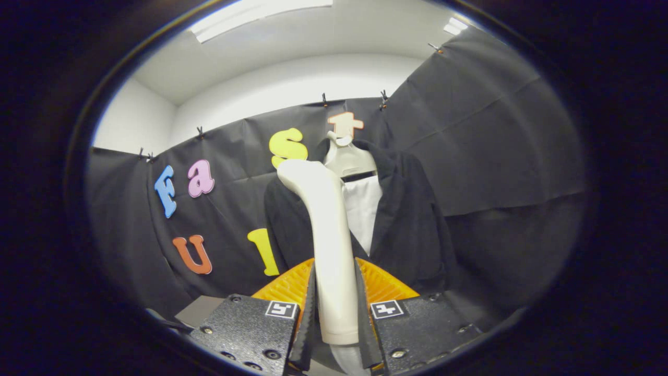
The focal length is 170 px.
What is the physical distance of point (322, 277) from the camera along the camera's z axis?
10.4cm

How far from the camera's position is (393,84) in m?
0.931

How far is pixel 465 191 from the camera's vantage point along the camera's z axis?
492mm

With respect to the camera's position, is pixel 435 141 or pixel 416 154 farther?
pixel 416 154

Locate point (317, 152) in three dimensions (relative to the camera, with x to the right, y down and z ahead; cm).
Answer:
(-4.8, -10.0, 37.0)

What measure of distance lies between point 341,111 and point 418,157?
532mm

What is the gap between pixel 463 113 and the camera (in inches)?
16.03

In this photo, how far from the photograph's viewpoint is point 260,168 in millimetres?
751

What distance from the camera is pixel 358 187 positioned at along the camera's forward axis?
0.349m

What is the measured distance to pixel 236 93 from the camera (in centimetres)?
75.1

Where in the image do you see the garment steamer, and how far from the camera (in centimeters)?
(326, 230), 12.5 centimeters

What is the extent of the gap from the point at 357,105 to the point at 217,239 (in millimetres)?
1184

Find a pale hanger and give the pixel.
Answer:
[347, 160]

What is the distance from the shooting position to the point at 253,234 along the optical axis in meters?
0.712

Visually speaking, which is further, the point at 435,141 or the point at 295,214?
the point at 435,141

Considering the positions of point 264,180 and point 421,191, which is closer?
point 421,191

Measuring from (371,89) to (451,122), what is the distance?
67.7 centimetres

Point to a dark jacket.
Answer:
[412, 224]

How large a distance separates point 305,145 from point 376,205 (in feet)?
1.981

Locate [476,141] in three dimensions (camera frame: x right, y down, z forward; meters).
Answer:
(0.474, -0.196, 0.404)
